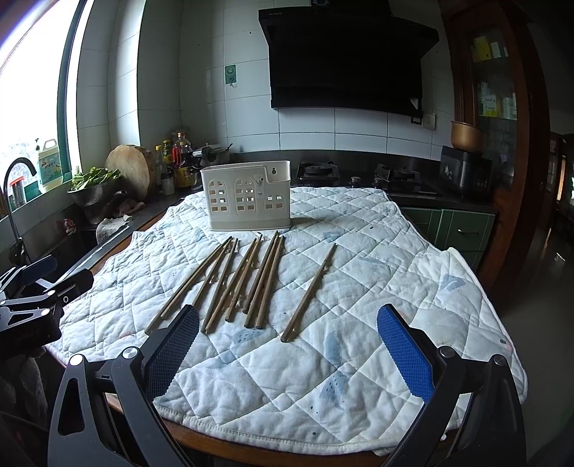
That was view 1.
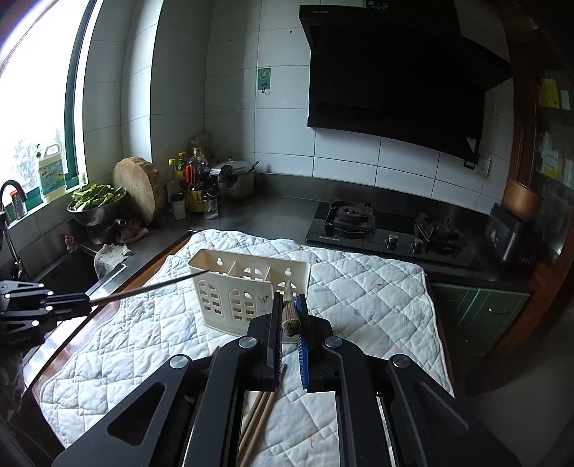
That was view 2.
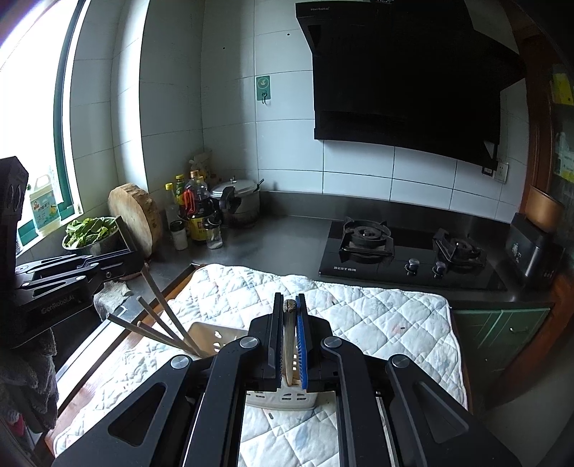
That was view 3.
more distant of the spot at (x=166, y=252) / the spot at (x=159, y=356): the spot at (x=166, y=252)
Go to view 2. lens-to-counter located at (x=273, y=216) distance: 0.95 m
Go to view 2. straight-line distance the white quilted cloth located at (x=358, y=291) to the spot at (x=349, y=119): 0.79 m
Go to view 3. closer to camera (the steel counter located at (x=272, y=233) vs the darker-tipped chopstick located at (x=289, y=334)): the darker-tipped chopstick
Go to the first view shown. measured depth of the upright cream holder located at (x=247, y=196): 0.46 m
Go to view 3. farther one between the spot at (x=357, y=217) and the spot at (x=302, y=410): the spot at (x=357, y=217)
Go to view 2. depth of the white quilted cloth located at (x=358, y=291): 0.51 m
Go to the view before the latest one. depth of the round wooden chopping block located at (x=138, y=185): 0.71 m
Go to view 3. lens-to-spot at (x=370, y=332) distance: 0.44 m
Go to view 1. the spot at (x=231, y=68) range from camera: 1.01 m
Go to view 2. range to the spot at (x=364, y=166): 1.02 m
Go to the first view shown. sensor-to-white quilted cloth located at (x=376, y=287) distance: 0.31 m
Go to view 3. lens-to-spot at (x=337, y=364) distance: 0.07 m
